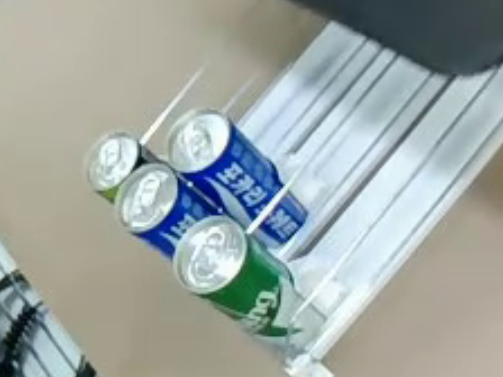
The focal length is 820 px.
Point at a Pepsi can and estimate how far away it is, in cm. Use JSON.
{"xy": [156, 205], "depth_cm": 55.6}
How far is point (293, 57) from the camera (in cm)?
73.0
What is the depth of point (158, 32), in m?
0.852
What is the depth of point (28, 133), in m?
0.908
